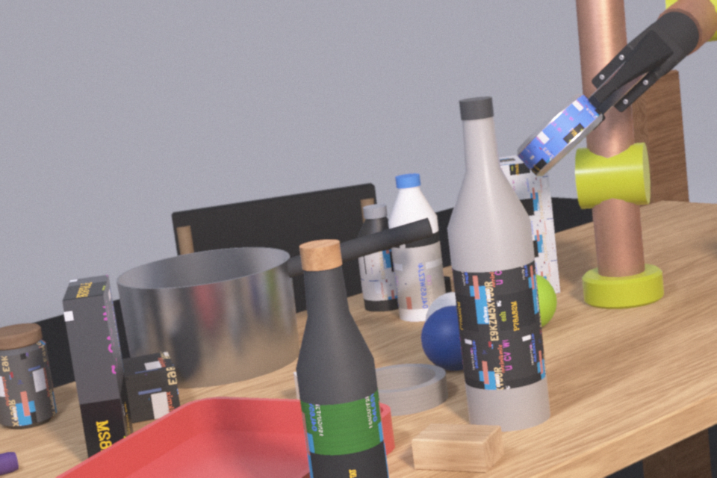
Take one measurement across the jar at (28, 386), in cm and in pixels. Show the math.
Actual size ≈ 10.9 cm
Endpoints: (28, 323), (28, 428)
Apparent size = 428 - 323 = 105 px
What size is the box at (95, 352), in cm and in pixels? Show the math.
Actual size ≈ 16.4 cm
Endpoints: (83, 277), (110, 445)
Apparent size = √((110 - 83)² + (445 - 277)²) = 170 px
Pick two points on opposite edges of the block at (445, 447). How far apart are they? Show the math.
Actual size ≈ 7.8 cm
Endpoints: (412, 446), (502, 449)
Apparent size = √((502 - 412)² + (449 - 446)²) = 90 px
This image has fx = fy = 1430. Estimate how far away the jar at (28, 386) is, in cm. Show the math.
Distance = focal length · actual size / apparent size = 1430 · 10.9 / 105 = 148.4 cm
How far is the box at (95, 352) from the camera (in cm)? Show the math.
Distance = focal length · actual size / apparent size = 1430 · 16.4 / 170 = 138.0 cm
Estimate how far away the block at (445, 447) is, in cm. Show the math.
Distance = focal length · actual size / apparent size = 1430 · 7.8 / 90 = 123.9 cm
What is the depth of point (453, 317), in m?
1.487
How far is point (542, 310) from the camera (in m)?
1.605
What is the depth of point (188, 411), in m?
1.386
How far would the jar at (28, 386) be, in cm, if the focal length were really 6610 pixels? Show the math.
Distance = focal length · actual size / apparent size = 6610 · 10.9 / 105 = 686.2 cm
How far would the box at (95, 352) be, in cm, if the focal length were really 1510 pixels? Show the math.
Distance = focal length · actual size / apparent size = 1510 · 16.4 / 170 = 145.7 cm
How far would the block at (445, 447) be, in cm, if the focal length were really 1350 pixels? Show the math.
Distance = focal length · actual size / apparent size = 1350 · 7.8 / 90 = 117.0 cm
